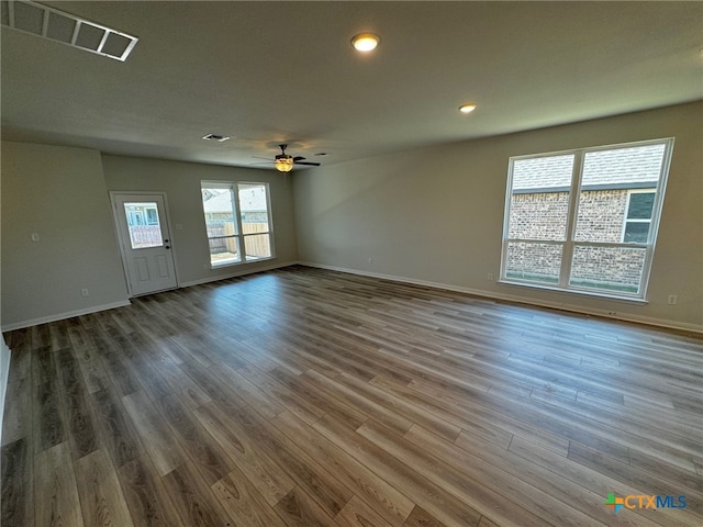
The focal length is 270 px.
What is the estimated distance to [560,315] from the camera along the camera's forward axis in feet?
12.6

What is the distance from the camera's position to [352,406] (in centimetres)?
219

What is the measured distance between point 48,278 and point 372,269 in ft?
18.4

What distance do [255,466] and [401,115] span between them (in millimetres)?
3606

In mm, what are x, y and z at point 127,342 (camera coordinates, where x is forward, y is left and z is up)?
(3418, 2831, -995)

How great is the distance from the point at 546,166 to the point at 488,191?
84 centimetres

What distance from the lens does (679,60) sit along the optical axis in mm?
2105

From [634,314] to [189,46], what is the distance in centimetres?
557

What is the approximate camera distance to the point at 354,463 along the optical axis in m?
1.69

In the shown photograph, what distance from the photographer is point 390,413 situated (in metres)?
2.10

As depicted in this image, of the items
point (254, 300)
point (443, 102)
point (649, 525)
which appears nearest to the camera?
point (649, 525)

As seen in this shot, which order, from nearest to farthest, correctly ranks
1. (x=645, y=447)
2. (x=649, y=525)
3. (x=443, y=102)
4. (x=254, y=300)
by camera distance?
(x=649, y=525), (x=645, y=447), (x=443, y=102), (x=254, y=300)

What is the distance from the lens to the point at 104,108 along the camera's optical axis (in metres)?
2.70

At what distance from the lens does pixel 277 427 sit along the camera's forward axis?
6.57ft

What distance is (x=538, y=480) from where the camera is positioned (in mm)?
1551

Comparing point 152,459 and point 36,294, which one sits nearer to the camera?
point 152,459

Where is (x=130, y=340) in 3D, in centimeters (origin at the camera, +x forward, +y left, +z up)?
(345, 283, -99)

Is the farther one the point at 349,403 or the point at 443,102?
the point at 443,102

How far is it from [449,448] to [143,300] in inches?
223

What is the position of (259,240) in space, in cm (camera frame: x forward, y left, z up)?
(740, 251, 62)

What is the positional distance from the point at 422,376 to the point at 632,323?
316cm

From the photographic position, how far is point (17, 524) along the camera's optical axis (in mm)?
1394

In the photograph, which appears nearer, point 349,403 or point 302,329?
point 349,403
